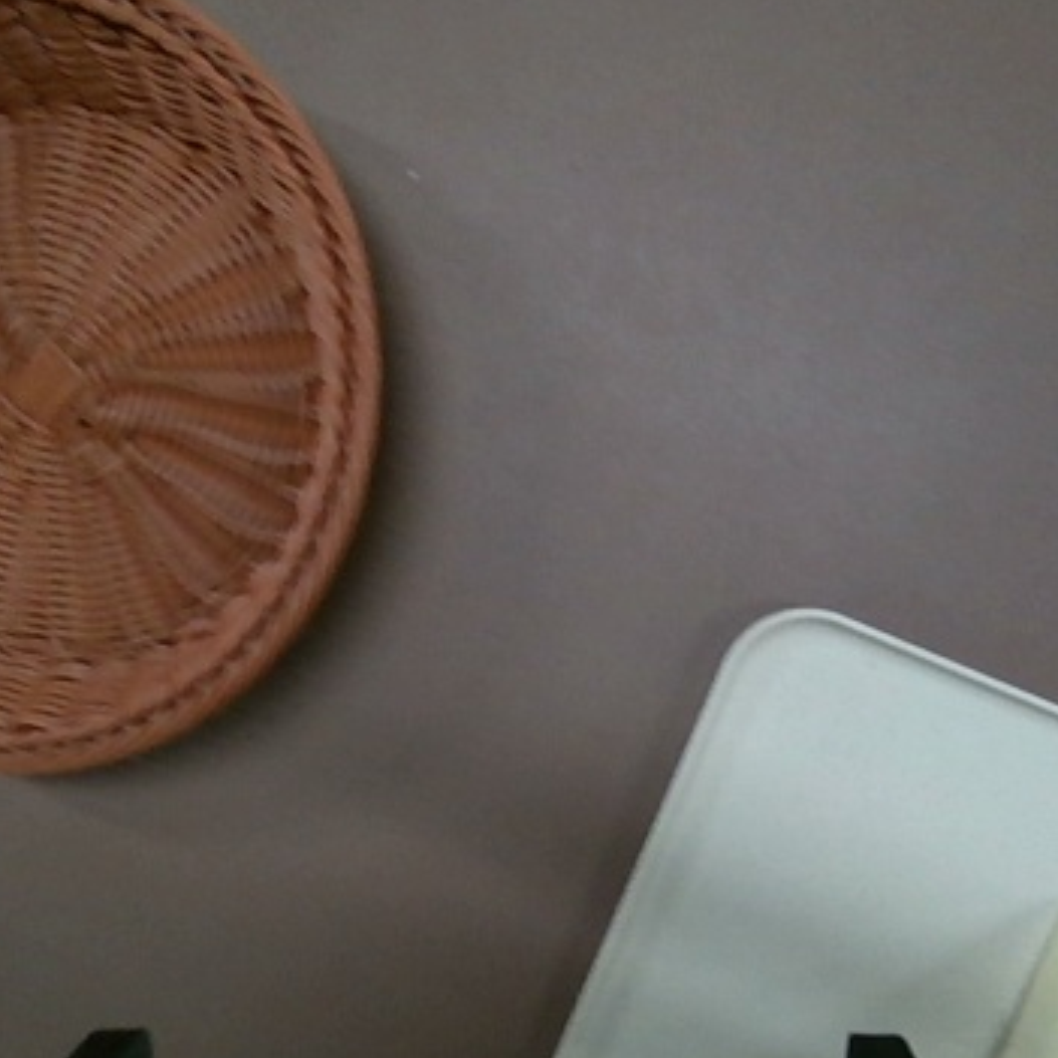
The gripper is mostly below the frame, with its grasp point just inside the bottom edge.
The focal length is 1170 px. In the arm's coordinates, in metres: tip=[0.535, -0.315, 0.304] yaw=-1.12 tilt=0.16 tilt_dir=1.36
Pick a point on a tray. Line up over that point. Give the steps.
Tray: pixel (833, 839)
Where the gripper would land: (658, 753)
Error right in the picture ≈ 0.068 m
Error up in the picture ≈ -0.034 m
Picture right, in the arm's axes = (cos(yaw), sin(yaw)) = (cos(-1.12), sin(-1.12)) = (0.436, -0.900)
Picture up, in the arm's axes = (-sin(yaw), cos(yaw)) = (0.900, 0.436)
Move = error right × picture right + error up × picture up = 0.068 × (0.436, -0.900) + (-0.034) × (0.900, 0.436) = (-0.001, -0.076) m
New position = tip + move = (0.535, -0.315) + (-0.001, -0.076) = (0.534, -0.391) m
Length of the move = √((-0.001)² + (-0.076)²) = 0.076 m
Lined up already (within 0.02 m)? 0.076 ≥ 0.02, so no
